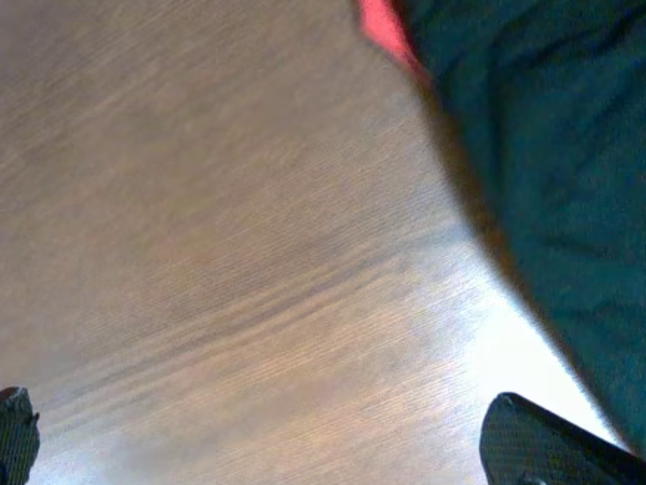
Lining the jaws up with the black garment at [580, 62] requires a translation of 16.0 cm right and 5.3 cm up.
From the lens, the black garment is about 23.8 cm away.
